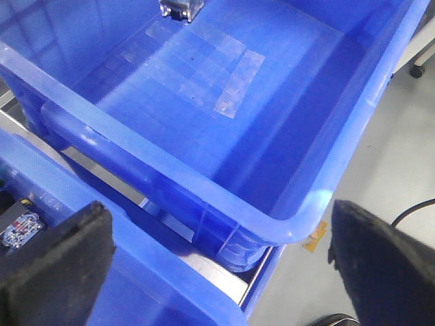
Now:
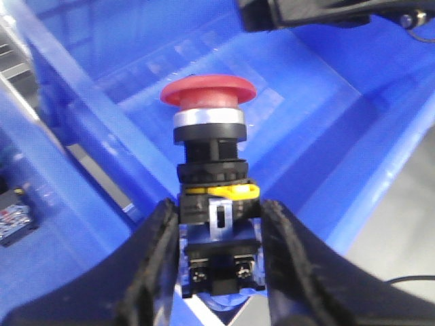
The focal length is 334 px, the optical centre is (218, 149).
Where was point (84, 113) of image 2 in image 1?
[57, 112]
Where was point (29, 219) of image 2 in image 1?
[40, 225]
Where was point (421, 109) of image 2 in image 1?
[397, 30]
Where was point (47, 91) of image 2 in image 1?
[26, 102]
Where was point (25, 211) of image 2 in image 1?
[35, 218]
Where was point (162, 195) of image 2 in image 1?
[147, 172]
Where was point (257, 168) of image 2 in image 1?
[250, 132]
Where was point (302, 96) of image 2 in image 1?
[283, 50]
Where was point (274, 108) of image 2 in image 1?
[257, 68]
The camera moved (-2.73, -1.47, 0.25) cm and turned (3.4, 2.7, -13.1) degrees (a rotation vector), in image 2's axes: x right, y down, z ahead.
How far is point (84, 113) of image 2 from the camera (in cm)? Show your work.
Match in image 1: (57, 112)
Lens distortion: small
Without the rotation = (57, 112) rotated by (-3.4, -2.7, 13.1) degrees = (49, 93)
Disparity in x = 49 − 84 = -35 px
Pixels from centre = 49 − 218 = -169 px
Depth = (focal length × move right − pixels from centre × move ahead) / disparity = (334 × (-2.73) − (-169) × 0.25) / (-35) = (-911.82 − (-42.25)) / (-35) = -869.57 / (-35) = 24.8 cm
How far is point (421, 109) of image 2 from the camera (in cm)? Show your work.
Match in image 1: (397, 30)
Lens distortion: small
Without the rotation = (397, 30) rotated by (-3.4, -2.7, 13.1) degrees = (394, 94)
Disparity in x = 394 − 421 = -27 px
Pixels from centre = 394 − 218 = 176 px
Depth = (focal length × move right − pixels from centre × move ahead) / disparity = (334 × (-2.73) − 176 × 0.25) / (-27) = (-911.82 − 44) / (-27) = -955.82 / (-27) = 35.4 cm
